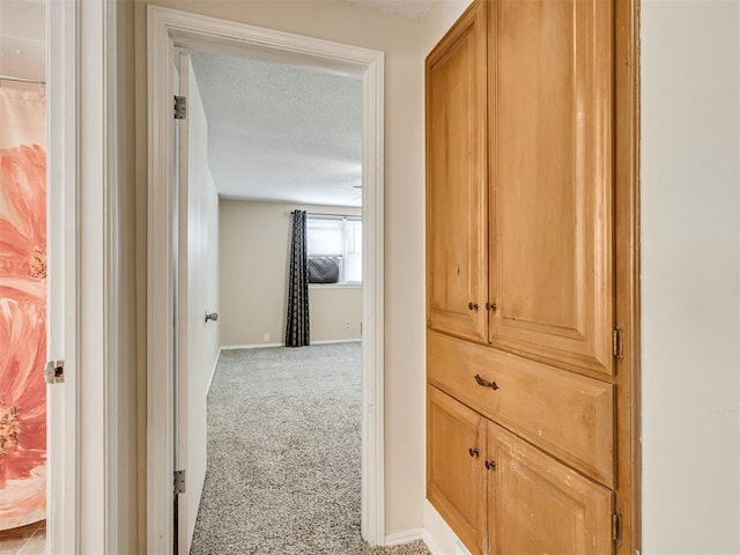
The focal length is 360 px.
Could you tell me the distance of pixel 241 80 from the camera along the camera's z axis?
7.39 feet

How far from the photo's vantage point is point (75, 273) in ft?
3.11

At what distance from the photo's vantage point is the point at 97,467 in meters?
0.97

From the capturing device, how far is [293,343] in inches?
238

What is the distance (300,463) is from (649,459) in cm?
207

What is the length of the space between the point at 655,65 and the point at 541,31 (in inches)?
15.1

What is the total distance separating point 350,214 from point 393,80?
198 inches

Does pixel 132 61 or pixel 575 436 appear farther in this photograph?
pixel 132 61

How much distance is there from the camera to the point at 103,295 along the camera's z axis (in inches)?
38.9

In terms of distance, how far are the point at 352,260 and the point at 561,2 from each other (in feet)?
18.9

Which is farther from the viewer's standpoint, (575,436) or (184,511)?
(184,511)

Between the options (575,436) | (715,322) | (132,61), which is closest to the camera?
(715,322)

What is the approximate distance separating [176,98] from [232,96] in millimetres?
1121

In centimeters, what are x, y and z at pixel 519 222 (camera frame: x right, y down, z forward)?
(46, -17, 109)

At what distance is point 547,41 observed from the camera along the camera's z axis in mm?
988

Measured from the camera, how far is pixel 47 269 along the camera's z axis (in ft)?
3.06

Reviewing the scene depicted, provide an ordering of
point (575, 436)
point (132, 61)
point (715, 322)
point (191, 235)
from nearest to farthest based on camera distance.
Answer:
1. point (715, 322)
2. point (575, 436)
3. point (132, 61)
4. point (191, 235)

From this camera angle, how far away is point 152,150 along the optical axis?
1.34m

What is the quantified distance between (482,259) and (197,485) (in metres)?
1.68

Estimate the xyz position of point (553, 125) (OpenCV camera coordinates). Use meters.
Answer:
(0.49, -0.41, 0.97)

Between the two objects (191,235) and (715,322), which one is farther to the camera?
(191,235)

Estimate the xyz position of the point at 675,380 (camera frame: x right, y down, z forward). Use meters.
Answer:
(0.60, 0.20, 0.71)

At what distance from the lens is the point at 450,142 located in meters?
1.46
